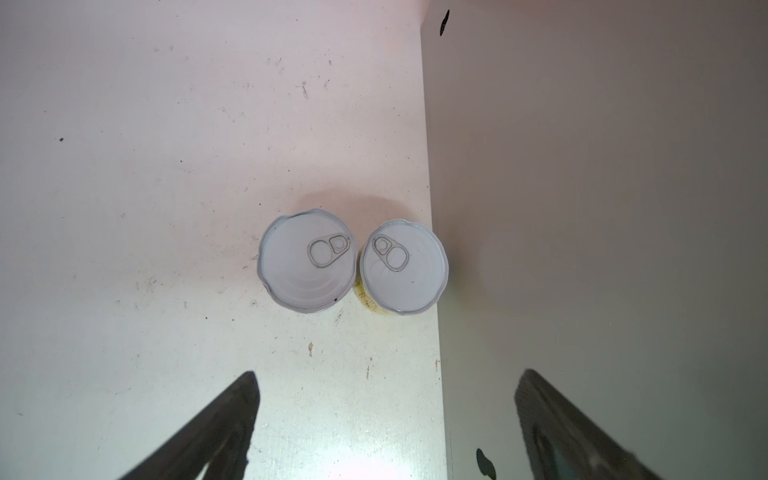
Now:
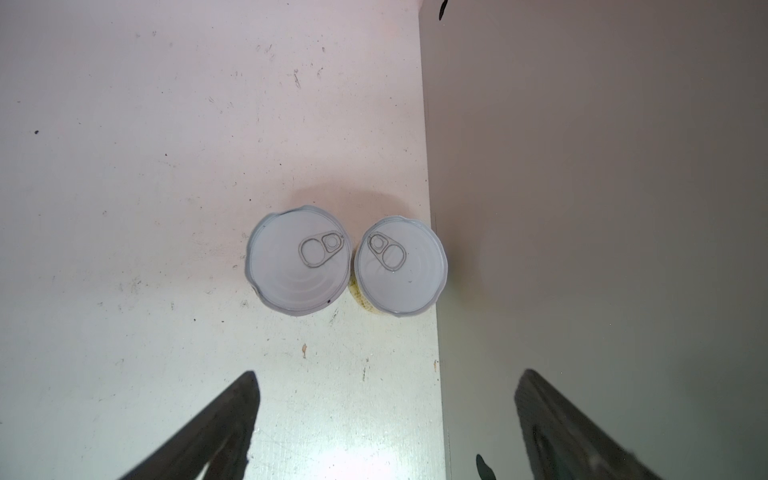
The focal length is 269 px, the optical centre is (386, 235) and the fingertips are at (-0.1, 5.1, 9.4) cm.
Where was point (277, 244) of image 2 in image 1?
[287, 245]
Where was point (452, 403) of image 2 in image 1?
[453, 401]
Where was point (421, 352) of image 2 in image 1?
[423, 352]
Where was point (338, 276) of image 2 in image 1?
[344, 276]
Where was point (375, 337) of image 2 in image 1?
[378, 336]
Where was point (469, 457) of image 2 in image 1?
[469, 451]
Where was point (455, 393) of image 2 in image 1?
[456, 391]
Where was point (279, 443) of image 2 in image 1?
[286, 438]
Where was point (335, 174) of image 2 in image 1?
[341, 180]
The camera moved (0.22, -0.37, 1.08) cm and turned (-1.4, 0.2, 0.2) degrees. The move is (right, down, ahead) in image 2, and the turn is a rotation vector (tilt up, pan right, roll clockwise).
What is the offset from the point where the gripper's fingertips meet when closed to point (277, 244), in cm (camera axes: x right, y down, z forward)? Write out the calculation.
Match in image 1: (287, 245)
Lens distortion: small
Corrected for the turn = (287, 245) rotated by (1.4, -0.2, -0.2) degrees = (286, 239)
Shift in x = 286 - 277 = 9 px, too small to triangulate
Estimated depth ≈ 19.1 cm
Right of the camera = (x - centre x) · depth / focal length = (277 - 386) · 19.1 / 269 = -7.7 cm
Down from the camera = (y - centre y) · depth / focal length = (244 - 235) · 19.1 / 269 = 0.6 cm
Offset = (right, down, depth) - fingertips = (-7.7, 0.6, 19.1) - (-0.1, 5.1, 9.4) = (-7.6, -4.5, 9.7) cm
Between the fingers? no
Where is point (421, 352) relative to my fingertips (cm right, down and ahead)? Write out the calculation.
Match in image 1: (423, 352)
Lens distortion: small
Corrected for the turn = (423, 352) rotated by (1.4, -0.2, -0.2) degrees = (422, 344)
Shift in y = 344 - 352 = -8 px, too small to triangulate
Estimated depth ≈ 25.6 cm
Right of the camera ≈ 3.3 cm
Down from the camera ≈ 10.4 cm
Offset = (right, down, depth) - fingertips = (3.3, 10.4, 25.6) - (-0.1, 5.1, 9.4) = (3.4, 5.3, 16.2) cm
Between the fingers? no
